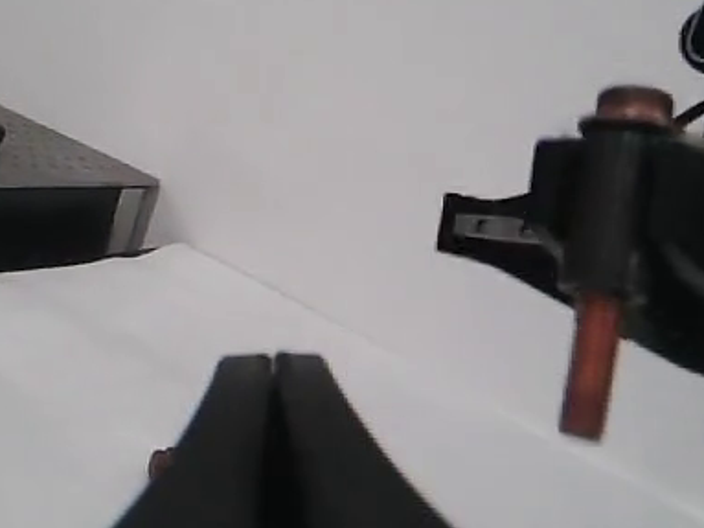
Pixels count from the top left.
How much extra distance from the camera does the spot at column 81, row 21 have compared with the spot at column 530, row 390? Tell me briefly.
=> About 0.128 meters.
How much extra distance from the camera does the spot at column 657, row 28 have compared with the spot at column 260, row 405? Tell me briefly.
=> About 0.653 meters.
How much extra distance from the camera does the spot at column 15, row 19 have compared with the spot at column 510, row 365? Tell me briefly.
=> About 0.158 meters.
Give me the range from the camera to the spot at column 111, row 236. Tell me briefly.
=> 0.886 meters or so.
